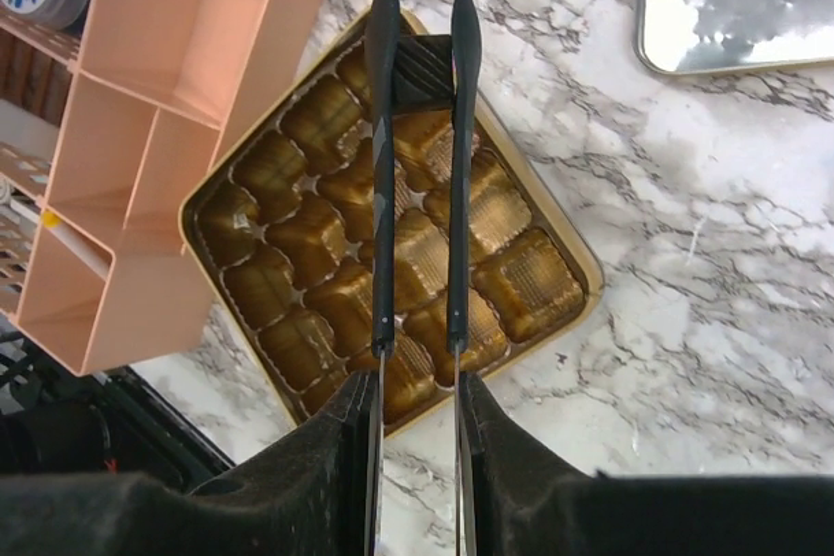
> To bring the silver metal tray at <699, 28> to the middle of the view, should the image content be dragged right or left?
Left.
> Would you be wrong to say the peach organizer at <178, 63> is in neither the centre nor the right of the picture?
No.
